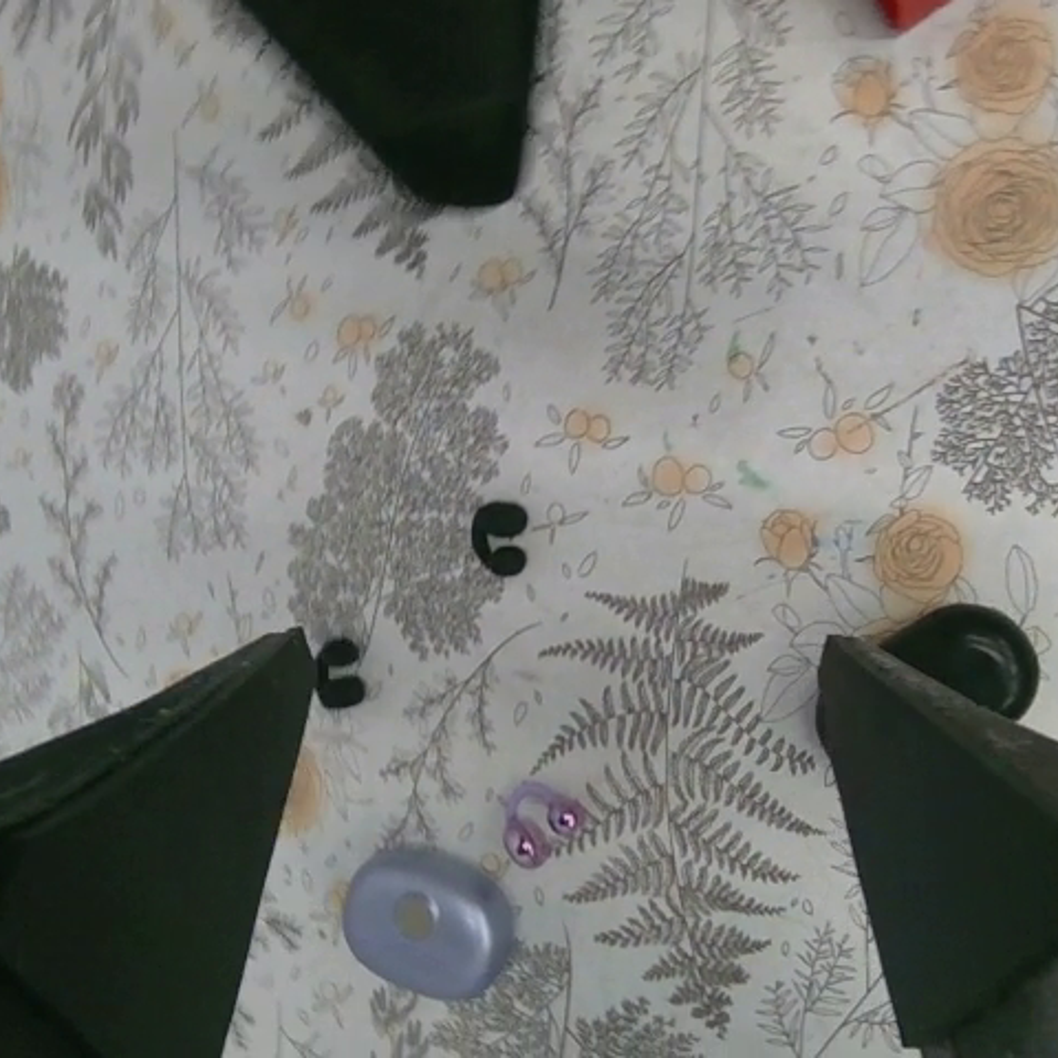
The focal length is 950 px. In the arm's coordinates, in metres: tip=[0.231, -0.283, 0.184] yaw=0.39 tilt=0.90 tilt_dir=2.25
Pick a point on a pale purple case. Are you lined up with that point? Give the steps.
Pale purple case: at (424, 904)
Where the gripper would land, going straight down: (742, 583)
Offset right in the picture ~ -0.105 m
Offset up in the picture ~ -0.114 m
Picture right, in the arm's axes = (cos(yaw), sin(yaw)) = (cos(0.39), sin(0.39)) = (0.925, 0.380)
Picture up, in the arm's axes = (-sin(yaw), cos(yaw)) = (-0.380, 0.925)
Move = offset right * picture right + offset up * picture up = -0.105 * (0.925, 0.380) + (-0.114) * (-0.380, 0.925) = (-0.054, -0.145) m
Target = tip + move = (0.231, -0.283) + (-0.054, -0.145) = (0.177, -0.428) m
Distance to move = sqrt((-0.054)**2 + (-0.145)**2) = 0.155 m
Lined up (within 0.02 m)? 0.155 >= 0.02, so no
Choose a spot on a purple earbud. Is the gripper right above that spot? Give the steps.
Purple earbud: at (527, 849)
Where the gripper would land, going straight down: (742, 583)
Offset right in the picture ~ -0.073 m
Offset up in the picture ~ -0.096 m
Picture right, in the arm's axes = (cos(yaw), sin(yaw)) = (cos(0.39), sin(0.39)) = (0.925, 0.380)
Picture up, in the arm's axes = (-sin(yaw), cos(yaw)) = (-0.380, 0.925)
Move = offset right * picture right + offset up * picture up = -0.073 * (0.925, 0.380) + (-0.096) * (-0.380, 0.925) = (-0.031, -0.117) m
Target = tip + move = (0.231, -0.283) + (-0.031, -0.117) = (0.200, -0.400) m
Distance to move = sqrt((-0.031)**2 + (-0.117)**2) = 0.121 m
Lined up (within 0.02 m)? 0.121 >= 0.02, so no
